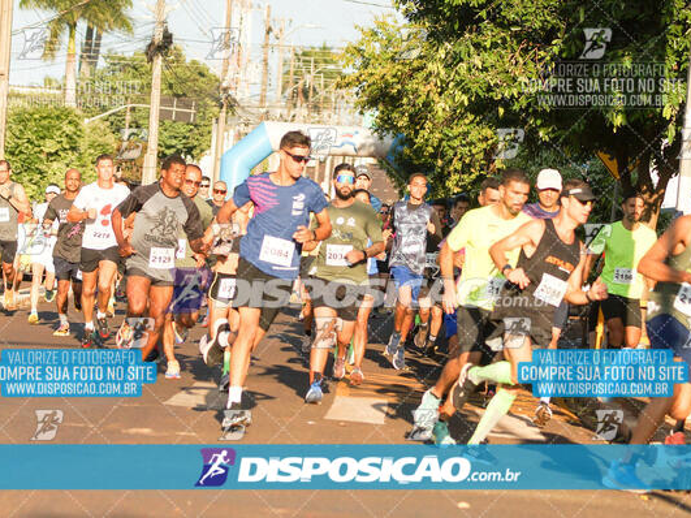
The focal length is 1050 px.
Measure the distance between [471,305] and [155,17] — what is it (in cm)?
2806

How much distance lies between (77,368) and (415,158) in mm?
25437

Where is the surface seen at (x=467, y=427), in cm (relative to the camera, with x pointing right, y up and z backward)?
(100, -138, -859)

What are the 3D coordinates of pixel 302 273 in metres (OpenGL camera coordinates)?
(-0.75, -0.26, -18.35)

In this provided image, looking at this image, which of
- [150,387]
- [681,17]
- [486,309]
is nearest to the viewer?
[486,309]

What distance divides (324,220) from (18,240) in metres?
8.53

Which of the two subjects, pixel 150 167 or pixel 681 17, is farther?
pixel 150 167

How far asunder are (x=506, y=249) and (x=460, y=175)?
23.8m

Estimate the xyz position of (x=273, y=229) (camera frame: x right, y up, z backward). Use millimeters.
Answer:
(-548, 224, -8043)

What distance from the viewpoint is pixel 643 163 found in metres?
14.4

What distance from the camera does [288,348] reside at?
560 inches

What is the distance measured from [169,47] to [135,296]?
2496 cm

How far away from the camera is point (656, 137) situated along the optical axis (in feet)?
46.6

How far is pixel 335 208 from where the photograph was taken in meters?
10.9

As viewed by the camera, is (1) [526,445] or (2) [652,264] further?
(1) [526,445]

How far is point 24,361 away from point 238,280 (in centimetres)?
354

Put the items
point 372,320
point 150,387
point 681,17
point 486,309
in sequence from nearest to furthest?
point 486,309
point 150,387
point 681,17
point 372,320

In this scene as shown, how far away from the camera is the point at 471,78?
14.1 meters

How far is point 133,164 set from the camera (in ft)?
222

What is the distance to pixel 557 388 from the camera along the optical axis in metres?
9.01

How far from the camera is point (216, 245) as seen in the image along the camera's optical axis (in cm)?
941

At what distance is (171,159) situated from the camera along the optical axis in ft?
31.3

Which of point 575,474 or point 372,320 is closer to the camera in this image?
point 575,474
